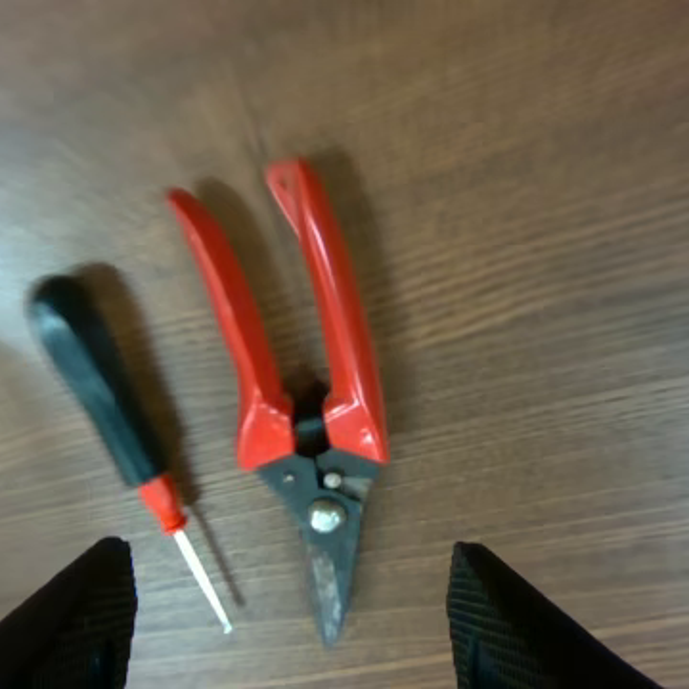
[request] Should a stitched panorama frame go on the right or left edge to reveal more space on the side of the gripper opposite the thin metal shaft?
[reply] right
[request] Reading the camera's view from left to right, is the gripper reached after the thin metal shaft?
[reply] yes
